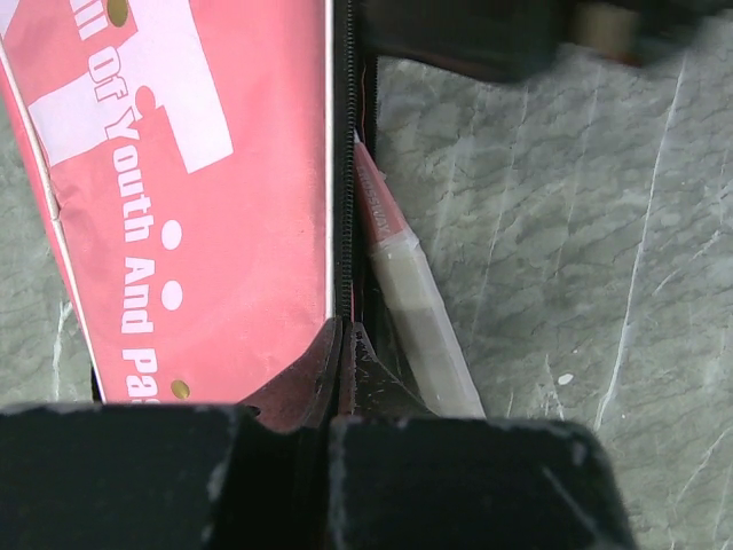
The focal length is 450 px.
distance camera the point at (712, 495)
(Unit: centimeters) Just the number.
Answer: 24.0
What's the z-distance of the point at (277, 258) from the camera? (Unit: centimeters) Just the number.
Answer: 15.8
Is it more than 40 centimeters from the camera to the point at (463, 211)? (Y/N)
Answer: N.
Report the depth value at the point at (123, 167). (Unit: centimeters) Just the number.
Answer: 18.3
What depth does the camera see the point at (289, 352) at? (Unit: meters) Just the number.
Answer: 0.157
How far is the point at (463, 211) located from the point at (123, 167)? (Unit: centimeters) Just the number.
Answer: 15.5
